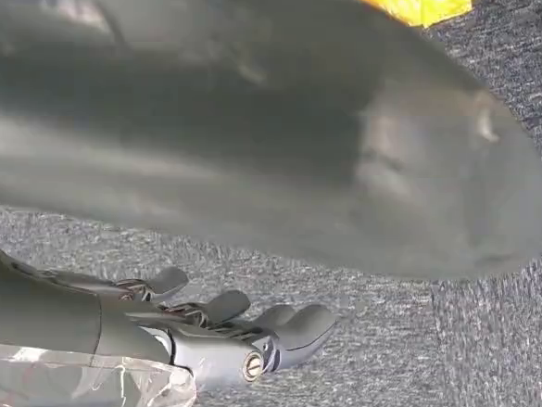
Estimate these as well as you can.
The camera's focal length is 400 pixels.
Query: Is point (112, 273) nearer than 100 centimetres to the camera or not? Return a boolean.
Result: true
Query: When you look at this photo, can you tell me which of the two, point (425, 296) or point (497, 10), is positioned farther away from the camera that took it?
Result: point (425, 296)
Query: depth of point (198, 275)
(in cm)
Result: 74.1 centimetres
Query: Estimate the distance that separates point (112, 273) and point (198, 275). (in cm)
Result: 19.8 centimetres
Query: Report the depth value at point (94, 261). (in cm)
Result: 80.4 centimetres
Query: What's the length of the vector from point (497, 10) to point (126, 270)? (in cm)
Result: 73.7 centimetres
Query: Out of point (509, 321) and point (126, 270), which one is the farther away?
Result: point (126, 270)
